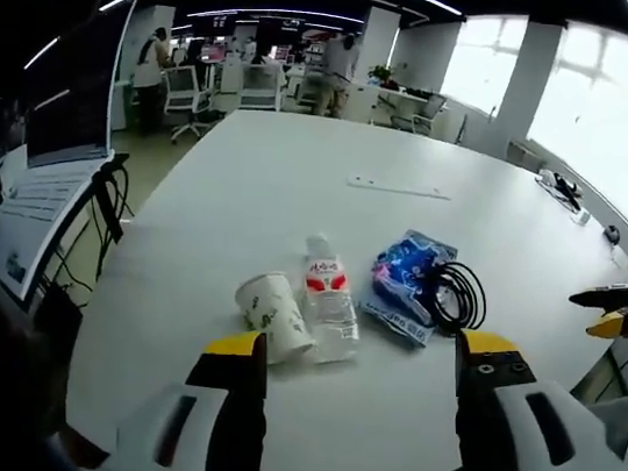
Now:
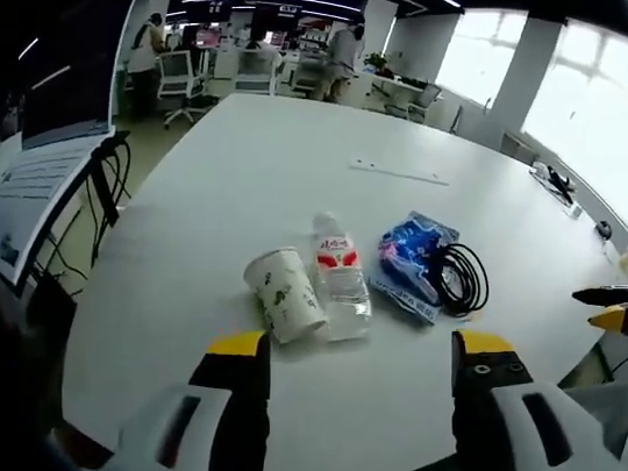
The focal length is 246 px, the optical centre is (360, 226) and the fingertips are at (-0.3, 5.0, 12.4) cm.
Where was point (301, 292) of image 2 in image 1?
[287, 316]
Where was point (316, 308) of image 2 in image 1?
[302, 332]
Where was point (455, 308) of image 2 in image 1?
[449, 328]
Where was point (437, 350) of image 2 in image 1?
[430, 370]
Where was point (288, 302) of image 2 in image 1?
[275, 326]
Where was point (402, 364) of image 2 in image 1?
[392, 386]
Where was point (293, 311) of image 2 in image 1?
[279, 334]
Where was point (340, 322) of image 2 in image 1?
[327, 345]
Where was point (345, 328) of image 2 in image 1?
[334, 350]
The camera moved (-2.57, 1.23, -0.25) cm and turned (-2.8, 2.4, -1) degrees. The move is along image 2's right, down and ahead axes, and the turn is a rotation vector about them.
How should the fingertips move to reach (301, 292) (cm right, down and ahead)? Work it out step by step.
Same point in image 1: (287, 316)
Lens distortion: too large to triangulate
Estimated depth: about 22.2 cm
Right of the camera: about -5.6 cm
Down from the camera: about 6.2 cm
Offset = (right, down, depth) - fingertips = (-5.6, 6.2, 22.2) - (-0.3, 5.0, 12.4) = (-5.3, 1.2, 9.8) cm
Between the fingers? no
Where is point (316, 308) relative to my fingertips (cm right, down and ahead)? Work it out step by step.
Same point in image 1: (302, 332)
Lens distortion: too large to triangulate
Estimated depth: about 22.4 cm
Right of the camera: about -4.2 cm
Down from the camera: about 7.9 cm
Offset = (right, down, depth) - fingertips = (-4.2, 7.9, 22.4) - (-0.3, 5.0, 12.4) = (-3.9, 2.9, 10.0) cm
Between the fingers? no
